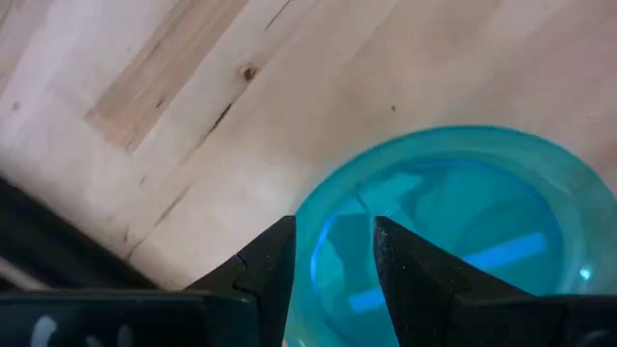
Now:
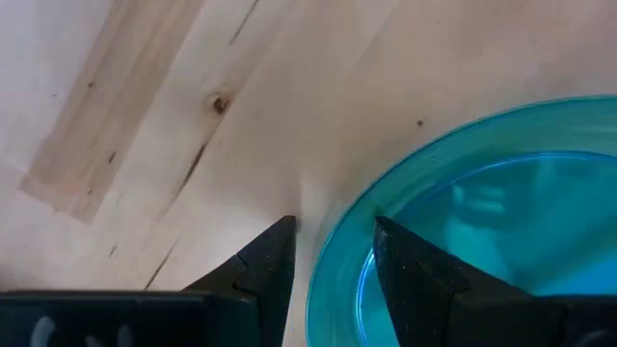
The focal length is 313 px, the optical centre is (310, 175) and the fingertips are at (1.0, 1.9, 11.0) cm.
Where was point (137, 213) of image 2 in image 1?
[168, 153]
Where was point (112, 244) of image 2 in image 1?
[143, 175]
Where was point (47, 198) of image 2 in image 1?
[102, 129]
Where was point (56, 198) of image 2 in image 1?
[109, 130]
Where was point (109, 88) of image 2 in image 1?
[169, 50]
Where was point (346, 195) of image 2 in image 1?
[327, 164]
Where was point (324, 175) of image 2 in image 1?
[314, 143]
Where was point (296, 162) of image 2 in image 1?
[296, 128]
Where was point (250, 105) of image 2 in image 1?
[270, 79]
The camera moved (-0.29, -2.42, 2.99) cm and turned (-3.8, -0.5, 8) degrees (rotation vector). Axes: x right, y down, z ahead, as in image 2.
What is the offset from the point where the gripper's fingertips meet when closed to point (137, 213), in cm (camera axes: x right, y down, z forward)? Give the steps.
In image 1: (168, 153)
Lens distortion: small
With the camera's turn undone = (168, 153) rotated by (3.8, 0.5, -8) degrees = (167, 152)
Parallax in y = 152 - 213 = -61 px
Pixels from centre = 152 - 175 = -23 px
Depth = (focal length · move down - pixels from centre · move ahead) / parallax = (313 · (-2.42) - (-23) · 2.99) / (-61) = (-757.46 - (-68.77)) / (-61) = -688.69 / (-61) = 11.3 cm
Right of the camera = (x - centre x) · depth / focal length = (137 - 310) · 11.3 / 313 = -6.2 cm
Down from the camera = (y - centre y) · depth / focal length = (213 - 175) · 11.3 / 313 = 1.4 cm
Offset = (right, down, depth) - fingertips = (-6.2, 1.4, 11.3) - (1.0, 1.9, 11.0) = (-7.2, -0.5, 0.3) cm
Would the fingertips close on that exact spot? no
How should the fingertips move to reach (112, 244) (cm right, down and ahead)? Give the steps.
In image 1: (143, 175)
Lens distortion: small
With the camera's turn undone = (143, 175) rotated by (3.8, 0.5, -8) degrees = (147, 177)
Parallax in y = 177 - 244 = -67 px
Pixels from centre = 177 - 175 = 2 px
Depth = (focal length · move down - pixels from centre · move ahead) / parallax = (313 · (-2.42) - 2 · 2.99) / (-67) = (-757.46 - 5.98) / (-67) = -763.44 / (-67) = 11.4 cm
Right of the camera = (x - centre x) · depth / focal length = (112 - 310) · 11.4 / 313 = -7.2 cm
Down from the camera = (y - centre y) · depth / focal length = (244 - 175) · 11.4 / 313 = 2.5 cm
Offset = (right, down, depth) - fingertips = (-7.2, 2.5, 11.4) - (1.0, 1.9, 11.0) = (-8.2, 0.6, 0.4) cm
Would the fingertips close on that exact spot? no
